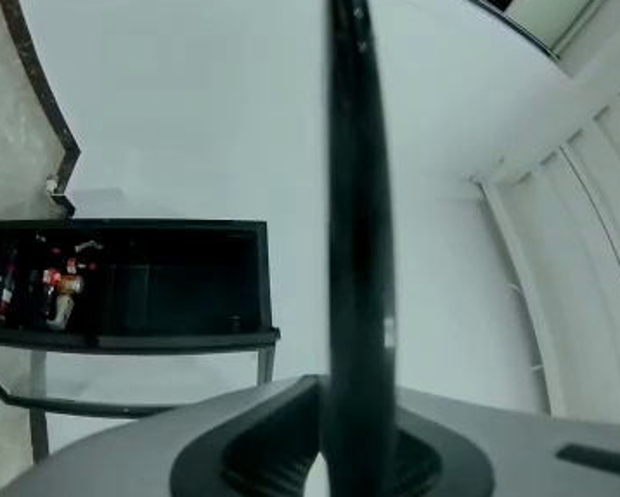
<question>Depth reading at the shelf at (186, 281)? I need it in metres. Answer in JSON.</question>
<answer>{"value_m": 0.97}</answer>
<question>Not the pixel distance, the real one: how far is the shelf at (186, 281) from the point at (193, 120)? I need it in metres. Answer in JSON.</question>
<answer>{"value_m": 0.74}</answer>
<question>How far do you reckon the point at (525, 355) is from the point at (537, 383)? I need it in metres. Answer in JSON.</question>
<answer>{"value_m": 0.23}</answer>
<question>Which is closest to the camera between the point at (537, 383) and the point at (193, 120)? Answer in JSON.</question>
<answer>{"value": "point at (193, 120)"}</answer>
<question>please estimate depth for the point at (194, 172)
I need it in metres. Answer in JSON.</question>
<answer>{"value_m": 1.26}</answer>
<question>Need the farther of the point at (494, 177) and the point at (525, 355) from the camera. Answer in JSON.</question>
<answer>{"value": "point at (494, 177)"}</answer>
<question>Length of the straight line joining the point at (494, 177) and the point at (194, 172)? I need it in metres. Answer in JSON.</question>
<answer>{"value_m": 1.96}</answer>
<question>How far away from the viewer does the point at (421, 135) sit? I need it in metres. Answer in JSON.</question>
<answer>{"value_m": 1.34}</answer>
